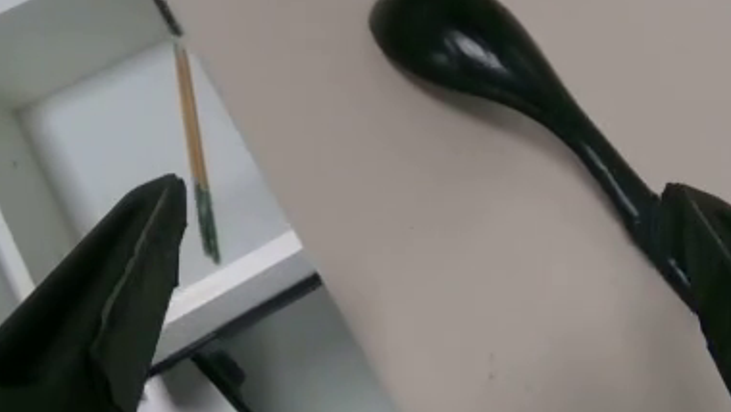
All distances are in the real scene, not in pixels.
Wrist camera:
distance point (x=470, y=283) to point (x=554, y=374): 1.8 in.
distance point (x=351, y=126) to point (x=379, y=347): 3.4 in.
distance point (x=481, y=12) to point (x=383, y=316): 4.5 in.
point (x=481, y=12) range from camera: 8.7 in.
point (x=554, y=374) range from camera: 9.0 in.
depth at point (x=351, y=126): 9.8 in.
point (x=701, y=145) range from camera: 10.3 in.
